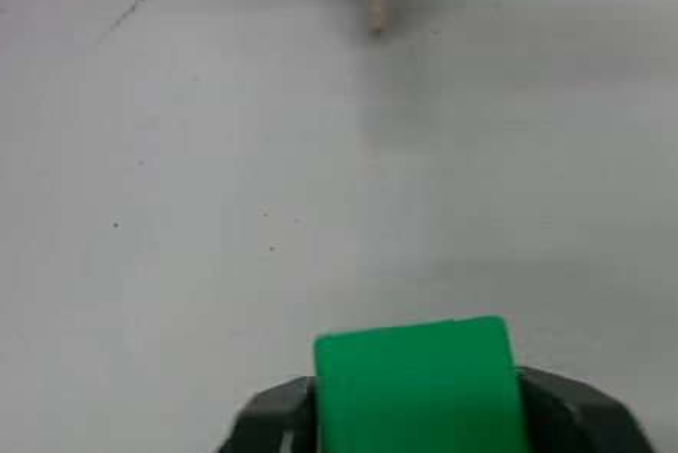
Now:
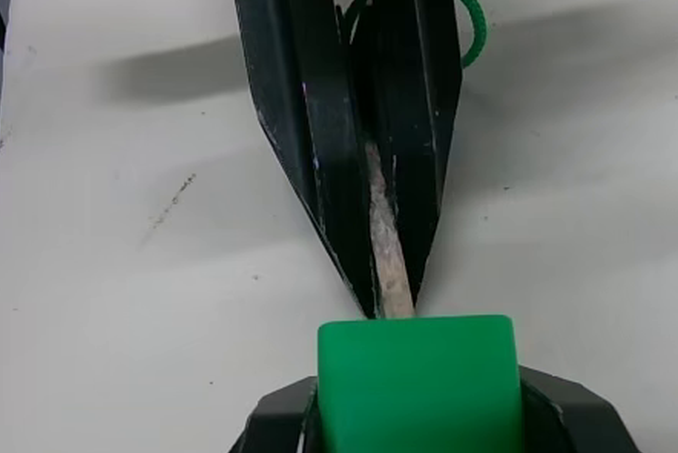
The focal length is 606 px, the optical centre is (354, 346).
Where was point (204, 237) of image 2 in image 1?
[156, 42]
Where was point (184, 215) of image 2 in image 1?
[141, 23]
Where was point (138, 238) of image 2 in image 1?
[96, 37]
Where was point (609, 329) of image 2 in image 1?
[499, 157]
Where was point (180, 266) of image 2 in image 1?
[129, 64]
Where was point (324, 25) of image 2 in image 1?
out of view
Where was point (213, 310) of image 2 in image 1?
[152, 104]
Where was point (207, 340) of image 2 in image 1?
[142, 127]
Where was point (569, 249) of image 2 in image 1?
[479, 89]
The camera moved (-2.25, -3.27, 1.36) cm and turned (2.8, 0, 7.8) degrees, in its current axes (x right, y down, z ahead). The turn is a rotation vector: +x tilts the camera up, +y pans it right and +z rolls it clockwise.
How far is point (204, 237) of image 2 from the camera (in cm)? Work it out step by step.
Same point in image 1: (156, 42)
Lens distortion: small
With the camera's turn undone = (156, 42) rotated by (-2.8, 0, -7.8) degrees = (124, 107)
Disparity in y = 107 − 237 = -130 px
Pixels from centre = 107 − 346 = -239 px
Depth = (focal length × move down − pixels from centre × move ahead) / disparity = (606 × (-3.27) − (-239) × 1.36) / (-130) = (-1981.62 − (-325.04)) / (-130) = -1656.58 / (-130) = 12.7 cm
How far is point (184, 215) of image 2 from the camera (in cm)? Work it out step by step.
Same point in image 1: (141, 23)
Lens distortion: small
With the camera's turn undone = (141, 23) rotated by (-2.8, 0, -7.8) degrees = (107, 91)
Disparity in y = 91 − 215 = -124 px
Pixels from centre = 91 − 346 = -255 px
Depth = (focal length × move down − pixels from centre × move ahead) / disparity = (606 × (-3.27) − (-255) × 1.36) / (-124) = (-1981.62 − (-346.8)) / (-124) = -1634.82 / (-124) = 13.2 cm
